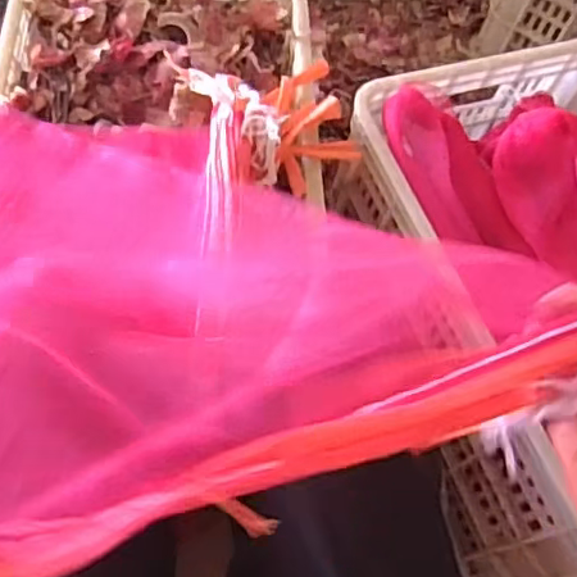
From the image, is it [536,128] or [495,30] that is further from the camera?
[495,30]

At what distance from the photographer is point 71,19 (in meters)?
0.814

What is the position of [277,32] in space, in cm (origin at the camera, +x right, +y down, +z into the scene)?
(-1.3, -31.9, 87.2)

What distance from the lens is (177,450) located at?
1.155ft

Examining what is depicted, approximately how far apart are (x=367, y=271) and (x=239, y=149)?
26.0 cm

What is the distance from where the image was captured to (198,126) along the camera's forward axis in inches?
29.47

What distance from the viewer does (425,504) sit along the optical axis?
0.522 metres

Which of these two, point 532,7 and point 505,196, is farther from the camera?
point 532,7

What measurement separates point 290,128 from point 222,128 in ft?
0.300

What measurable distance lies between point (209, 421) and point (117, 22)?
2.072 feet

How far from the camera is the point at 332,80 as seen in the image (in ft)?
3.754

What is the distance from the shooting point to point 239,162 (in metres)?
0.687

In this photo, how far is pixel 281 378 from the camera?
38.1cm

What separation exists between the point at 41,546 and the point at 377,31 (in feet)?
3.605

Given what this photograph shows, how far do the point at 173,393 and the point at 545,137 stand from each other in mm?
529

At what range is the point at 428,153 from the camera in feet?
2.479

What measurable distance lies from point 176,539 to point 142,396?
279mm

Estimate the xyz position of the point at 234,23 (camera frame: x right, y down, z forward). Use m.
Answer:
(-0.067, -0.330, 0.865)

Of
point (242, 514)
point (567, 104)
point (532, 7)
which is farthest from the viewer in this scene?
point (532, 7)

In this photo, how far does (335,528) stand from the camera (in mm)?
479

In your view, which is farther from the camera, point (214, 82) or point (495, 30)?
point (495, 30)

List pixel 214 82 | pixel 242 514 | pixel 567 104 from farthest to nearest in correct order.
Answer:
pixel 567 104, pixel 214 82, pixel 242 514

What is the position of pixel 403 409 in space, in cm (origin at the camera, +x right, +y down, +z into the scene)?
(5.1, 5.4, 34.8)
